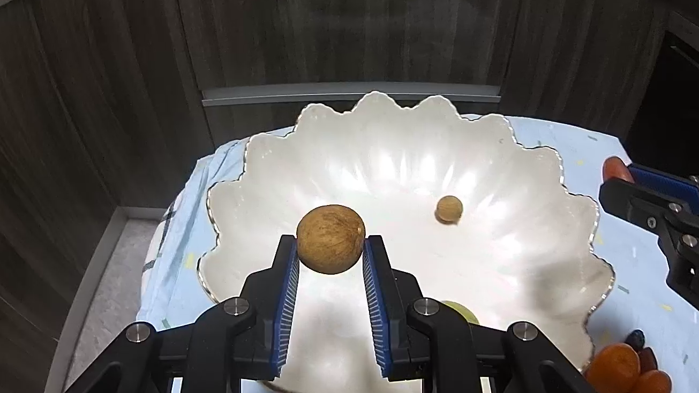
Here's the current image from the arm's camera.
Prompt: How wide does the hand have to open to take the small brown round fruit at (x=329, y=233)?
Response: 24 mm

